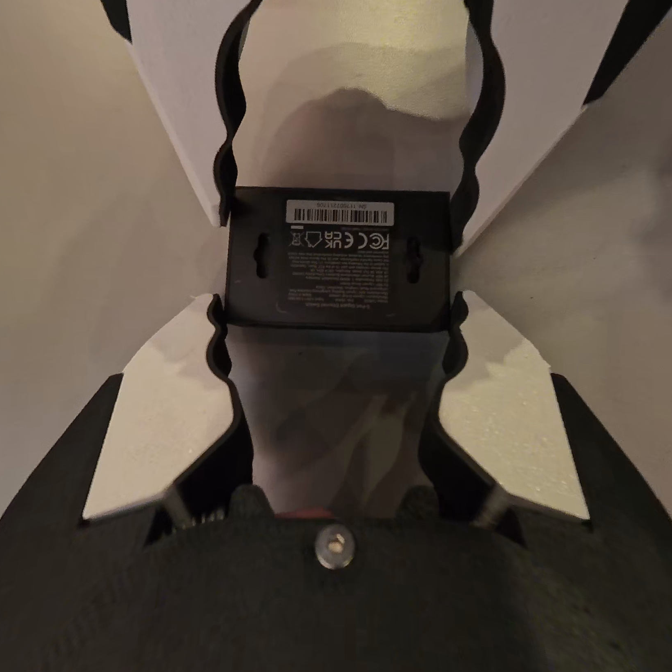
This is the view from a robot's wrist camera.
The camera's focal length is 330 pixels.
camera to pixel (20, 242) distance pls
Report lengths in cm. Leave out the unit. 14.5
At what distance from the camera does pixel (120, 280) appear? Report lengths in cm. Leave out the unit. 14.4
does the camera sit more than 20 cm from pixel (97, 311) no
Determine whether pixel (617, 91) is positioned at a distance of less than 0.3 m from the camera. yes
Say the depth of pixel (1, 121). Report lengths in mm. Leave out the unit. 147
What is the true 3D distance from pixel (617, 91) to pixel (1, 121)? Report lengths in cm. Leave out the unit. 28.6
